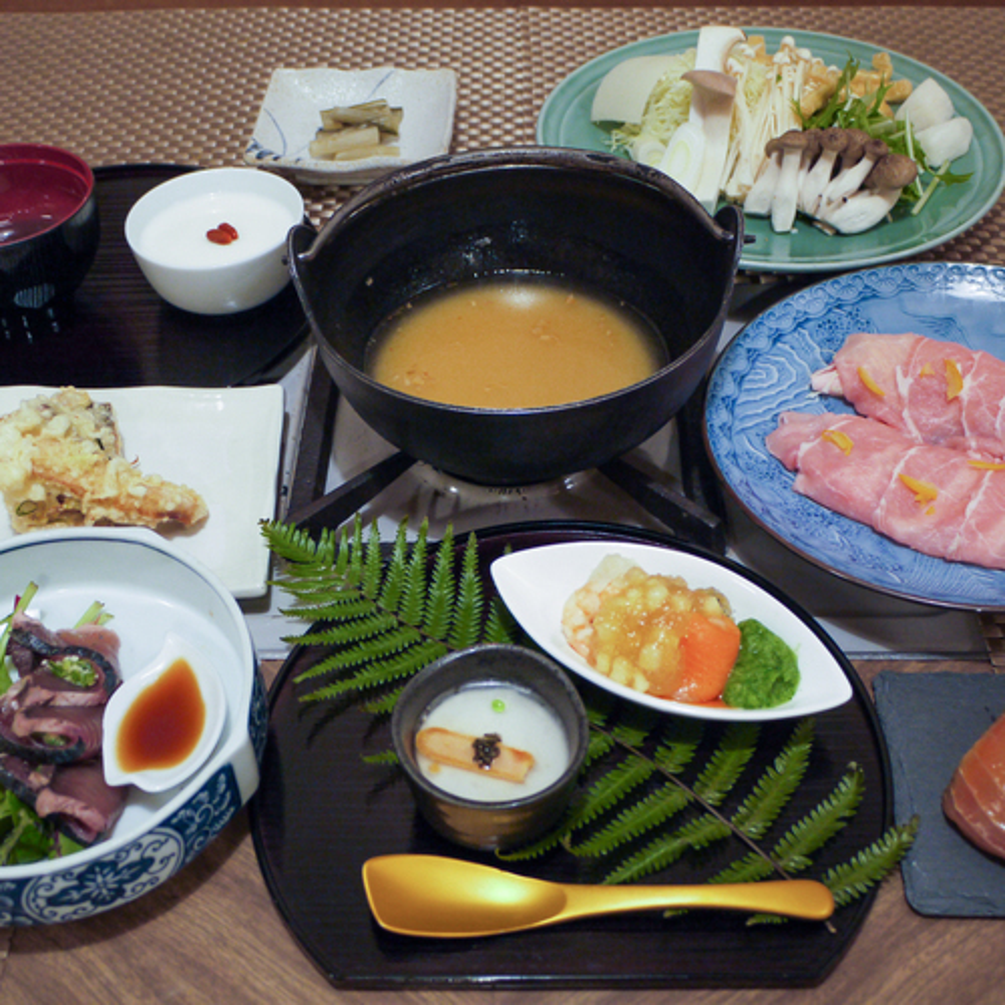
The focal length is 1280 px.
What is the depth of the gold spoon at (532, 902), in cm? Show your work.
Edge pixels: (366, 896), (833, 896)
Actual size parallel to the image plane ≈ 18.1 cm
Apparent size = 833 - 366 = 467 px
Depth = focal length * actual size / apparent size = 1280 * 18.1 / 467 = 49.6 cm
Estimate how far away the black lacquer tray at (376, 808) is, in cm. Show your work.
Edge pixels: (262, 756), (887, 756)
Actual size parallel to the image plane ≈ 25.0 cm
Apparent size = 887 - 262 = 625 px
Depth = focal length * actual size / apparent size = 1280 * 25.0 / 625 = 51.2 cm
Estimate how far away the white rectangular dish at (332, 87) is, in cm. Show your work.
Edge pixels: (254, 127), (453, 127)
Actual size parallel to the image plane ≈ 13.5 cm
Apparent size = 453 - 254 = 199 px
Depth = focal length * actual size / apparent size = 1280 * 13.5 / 199 = 86.8 cm
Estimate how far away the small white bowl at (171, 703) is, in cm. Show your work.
Edge pixels: (168, 634), (168, 789)
Actual size parallel to the image plane ≈ 6.5 cm
Apparent size = 789 - 634 = 155 px
Depth = focal length * actual size / apparent size = 1280 * 6.5 / 155 = 53.7 cm
